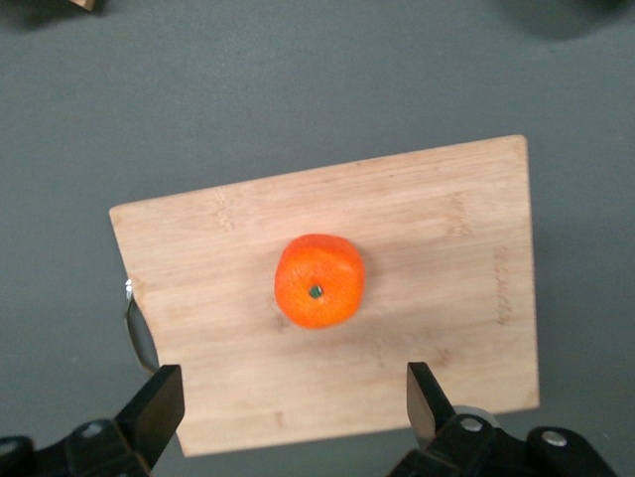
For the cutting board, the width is 0.326 meters.
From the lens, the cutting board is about 0.305 meters away.
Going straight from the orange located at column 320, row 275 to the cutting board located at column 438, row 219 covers 0.111 meters.
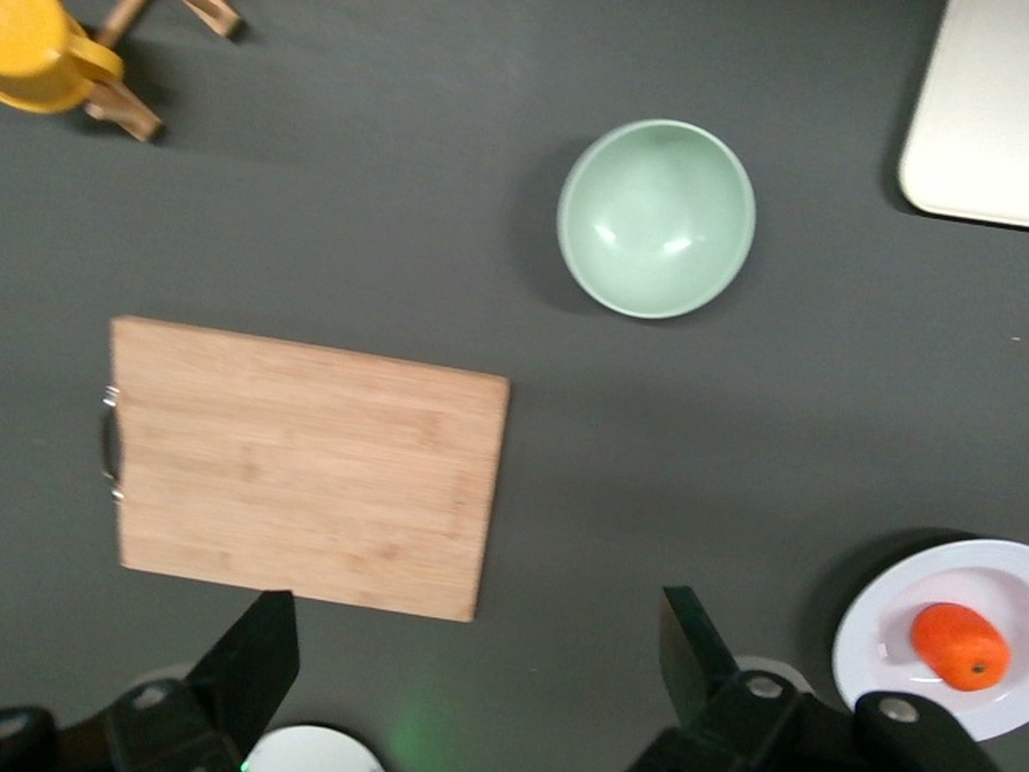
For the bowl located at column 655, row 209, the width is 0.138 meters.
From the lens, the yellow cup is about 0.386 meters away.
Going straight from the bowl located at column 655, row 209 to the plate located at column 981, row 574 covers 0.439 meters.
